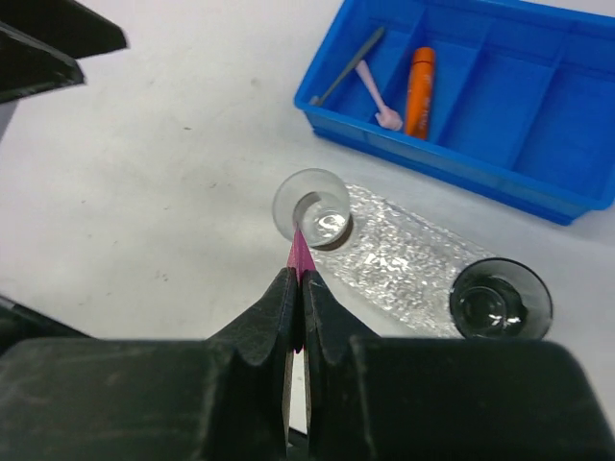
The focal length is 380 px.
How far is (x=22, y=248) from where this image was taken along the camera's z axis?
63.7cm

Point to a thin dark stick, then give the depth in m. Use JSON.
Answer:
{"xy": [348, 67], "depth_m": 0.502}

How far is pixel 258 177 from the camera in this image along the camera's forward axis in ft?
1.780

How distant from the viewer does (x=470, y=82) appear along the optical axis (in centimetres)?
48.0

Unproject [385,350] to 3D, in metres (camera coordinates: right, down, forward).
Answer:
(0.007, 0.011, 0.033)

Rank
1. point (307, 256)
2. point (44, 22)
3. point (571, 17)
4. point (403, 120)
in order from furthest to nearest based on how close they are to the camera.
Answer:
point (403, 120) → point (571, 17) → point (44, 22) → point (307, 256)

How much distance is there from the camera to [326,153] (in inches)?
20.54

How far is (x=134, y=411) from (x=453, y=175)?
1.510ft

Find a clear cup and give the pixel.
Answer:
(312, 206)

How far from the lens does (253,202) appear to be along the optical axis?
53.6 centimetres

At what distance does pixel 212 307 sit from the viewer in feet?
1.699

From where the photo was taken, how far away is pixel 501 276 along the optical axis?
355mm

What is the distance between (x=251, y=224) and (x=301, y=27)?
0.315 m

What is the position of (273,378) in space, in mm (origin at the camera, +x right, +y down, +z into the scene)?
(-5, 26, 64)

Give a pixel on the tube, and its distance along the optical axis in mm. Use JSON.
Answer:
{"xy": [301, 252], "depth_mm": 137}

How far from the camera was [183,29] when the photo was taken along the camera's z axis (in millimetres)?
644

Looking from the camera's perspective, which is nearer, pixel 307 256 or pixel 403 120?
pixel 307 256

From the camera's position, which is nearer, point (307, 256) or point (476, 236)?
point (307, 256)

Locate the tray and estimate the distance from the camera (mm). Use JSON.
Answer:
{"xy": [404, 264], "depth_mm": 460}

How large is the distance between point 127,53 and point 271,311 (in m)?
0.731

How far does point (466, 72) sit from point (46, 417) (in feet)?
1.687
